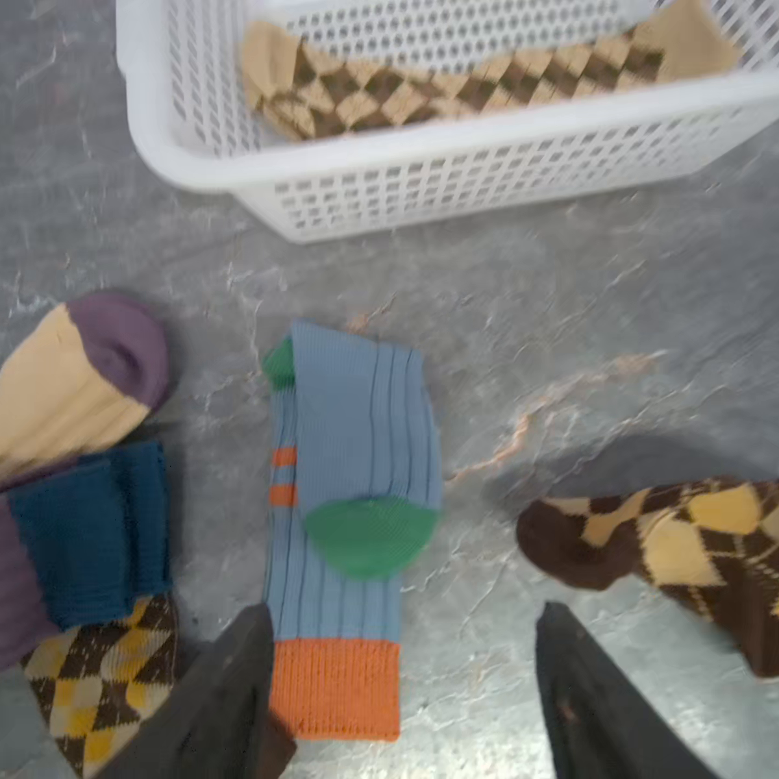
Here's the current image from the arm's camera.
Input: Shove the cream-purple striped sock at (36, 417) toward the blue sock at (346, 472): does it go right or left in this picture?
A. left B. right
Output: B
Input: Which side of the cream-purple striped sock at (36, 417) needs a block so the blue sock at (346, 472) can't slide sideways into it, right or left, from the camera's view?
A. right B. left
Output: A
